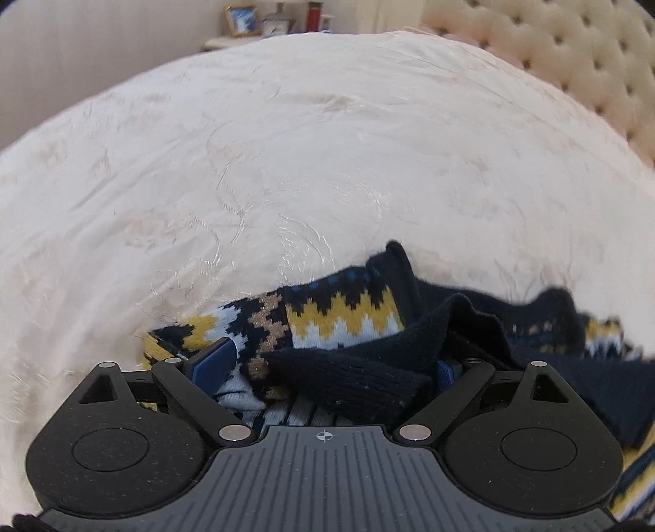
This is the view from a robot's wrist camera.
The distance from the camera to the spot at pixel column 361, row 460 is 2.1 inches.
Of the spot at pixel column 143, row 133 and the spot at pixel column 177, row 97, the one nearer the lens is the spot at pixel column 143, row 133.
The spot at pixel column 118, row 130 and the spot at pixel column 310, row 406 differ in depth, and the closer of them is the spot at pixel column 310, row 406.
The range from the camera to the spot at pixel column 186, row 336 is 5.6 inches.
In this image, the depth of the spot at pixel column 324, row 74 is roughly 15.2 inches.
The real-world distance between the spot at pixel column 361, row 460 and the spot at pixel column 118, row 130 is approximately 13.3 inches.
